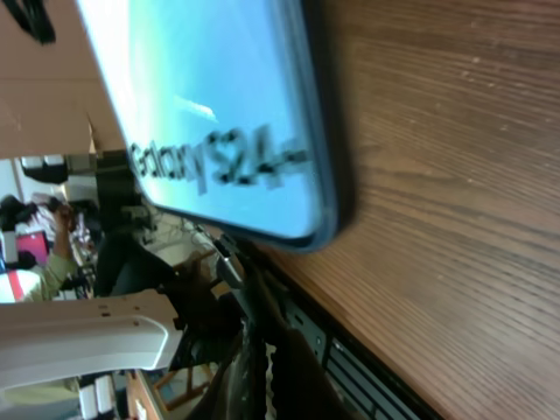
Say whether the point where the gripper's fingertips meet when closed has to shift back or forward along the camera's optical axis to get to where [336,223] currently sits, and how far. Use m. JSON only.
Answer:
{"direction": "back", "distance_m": 0.046}

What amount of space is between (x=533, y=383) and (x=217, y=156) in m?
0.295

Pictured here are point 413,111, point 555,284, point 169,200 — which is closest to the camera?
point 169,200

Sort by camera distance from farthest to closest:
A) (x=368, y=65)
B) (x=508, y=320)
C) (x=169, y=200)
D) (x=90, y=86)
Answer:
1. (x=90, y=86)
2. (x=368, y=65)
3. (x=508, y=320)
4. (x=169, y=200)

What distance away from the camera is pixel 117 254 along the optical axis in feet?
6.848

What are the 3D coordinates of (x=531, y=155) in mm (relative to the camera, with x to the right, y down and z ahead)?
(154, -33, 229)

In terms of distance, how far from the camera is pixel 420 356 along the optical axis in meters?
0.332

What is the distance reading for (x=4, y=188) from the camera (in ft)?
11.853

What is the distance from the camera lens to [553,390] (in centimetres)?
24.6

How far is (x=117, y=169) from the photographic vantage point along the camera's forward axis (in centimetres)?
370.2

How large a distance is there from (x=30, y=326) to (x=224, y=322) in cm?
17.3

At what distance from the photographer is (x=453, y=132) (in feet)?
0.878

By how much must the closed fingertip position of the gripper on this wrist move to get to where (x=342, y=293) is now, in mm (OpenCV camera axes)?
(66, 54, 308)

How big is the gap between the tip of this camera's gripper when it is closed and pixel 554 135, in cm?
21.6

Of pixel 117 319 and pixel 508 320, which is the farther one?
pixel 117 319

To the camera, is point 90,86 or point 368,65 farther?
point 90,86

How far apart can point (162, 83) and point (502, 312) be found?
280 mm

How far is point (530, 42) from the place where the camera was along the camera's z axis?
0.716ft

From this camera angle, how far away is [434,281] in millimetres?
306

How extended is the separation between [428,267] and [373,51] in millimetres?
183

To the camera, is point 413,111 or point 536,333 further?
point 413,111

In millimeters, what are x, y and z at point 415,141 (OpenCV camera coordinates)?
(106, -53, 294)

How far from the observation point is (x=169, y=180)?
8.6cm

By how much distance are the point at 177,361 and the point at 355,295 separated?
18.9 cm

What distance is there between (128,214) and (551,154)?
3.914m

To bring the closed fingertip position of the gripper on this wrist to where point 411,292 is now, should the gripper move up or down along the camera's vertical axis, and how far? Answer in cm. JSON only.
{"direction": "down", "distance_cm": 3.7}

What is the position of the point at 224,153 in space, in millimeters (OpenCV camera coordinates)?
(-9, -9, 62)
